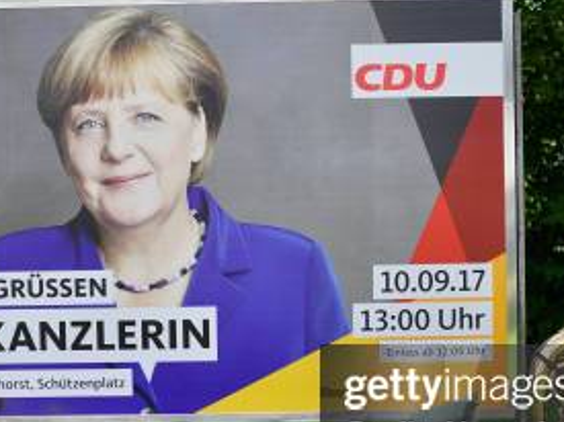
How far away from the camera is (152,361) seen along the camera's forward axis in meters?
7.49

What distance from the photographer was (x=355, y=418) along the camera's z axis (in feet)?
25.5

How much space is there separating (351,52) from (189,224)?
1350mm

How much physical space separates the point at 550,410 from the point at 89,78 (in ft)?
10.3

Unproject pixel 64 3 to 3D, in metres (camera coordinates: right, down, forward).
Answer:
(-1.24, -1.18, 7.36)

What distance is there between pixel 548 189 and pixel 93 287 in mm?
6463

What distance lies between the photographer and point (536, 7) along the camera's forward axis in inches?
504

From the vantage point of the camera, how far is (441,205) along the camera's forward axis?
7491 millimetres

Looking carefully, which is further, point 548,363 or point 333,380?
point 333,380

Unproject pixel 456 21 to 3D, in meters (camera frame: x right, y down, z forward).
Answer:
(0.98, -1.07, 7.43)

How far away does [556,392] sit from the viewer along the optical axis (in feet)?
21.1

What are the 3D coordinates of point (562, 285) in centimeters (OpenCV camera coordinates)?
(271, 73, 1269)

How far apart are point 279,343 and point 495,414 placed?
1.30 metres

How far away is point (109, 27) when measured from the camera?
740cm

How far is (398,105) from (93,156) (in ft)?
5.81

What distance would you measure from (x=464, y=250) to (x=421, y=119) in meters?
0.79

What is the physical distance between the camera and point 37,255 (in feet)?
24.3

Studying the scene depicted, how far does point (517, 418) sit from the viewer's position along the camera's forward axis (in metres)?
7.21

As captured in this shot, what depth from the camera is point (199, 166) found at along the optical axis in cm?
746
